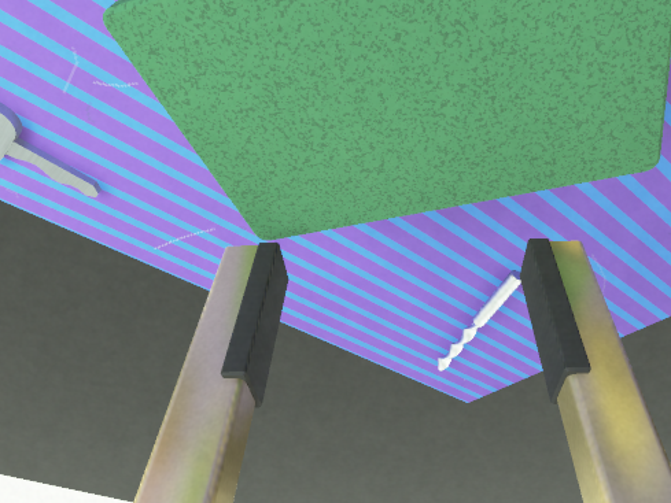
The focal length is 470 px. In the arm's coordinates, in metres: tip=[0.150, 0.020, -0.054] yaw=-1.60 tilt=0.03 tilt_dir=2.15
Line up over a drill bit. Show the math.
Drill bit: at (482, 315)
Spot straight below the gripper: (405, 149)
Gap right in the picture ≈ 0.034 m
Gap up in the picture ≈ -0.088 m
Picture right, in the arm's axes = (cos(yaw), sin(yaw)) = (cos(-1.60), sin(-1.60)) = (-0.029, -1.000)
Picture up, in the arm's axes = (-sin(yaw), cos(yaw)) = (1.000, -0.029)
Move = gap right × picture right + gap up × picture up = 0.034 × (-0.029, -1.000) + (-0.088) × (1.000, -0.029) = (-0.089, -0.031) m
New position = tip + move = (0.150, 0.020) + (-0.089, -0.031) = (0.061, -0.011) m
Distance to move = √((-0.089)² + (-0.031)²) = 0.094 m
Already lined up (within 0.02 m)? 0.094 ≥ 0.02, so no
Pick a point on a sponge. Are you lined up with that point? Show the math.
Sponge: at (430, 32)
Spot straight below the gripper: (405, 149)
Gap right in the picture ≈ 0.004 m
Gap up in the picture ≈ 0.056 m
Picture right, in the arm's axes = (cos(yaw), sin(yaw)) = (cos(-1.60), sin(-1.60)) = (-0.029, -1.000)
Picture up, in the arm's axes = (-sin(yaw), cos(yaw)) = (1.000, -0.029)
Move = gap right × picture right + gap up × picture up = 0.004 × (-0.029, -1.000) + 0.056 × (1.000, -0.029) = (0.056, -0.006) m
New position = tip + move = (0.150, 0.020) + (0.056, -0.006) = (0.206, 0.014) m
Distance to move = √(0.056² + (-0.006)²) = 0.056 m
Lined up (within 0.02 m)? 0.056 ≥ 0.02, so no
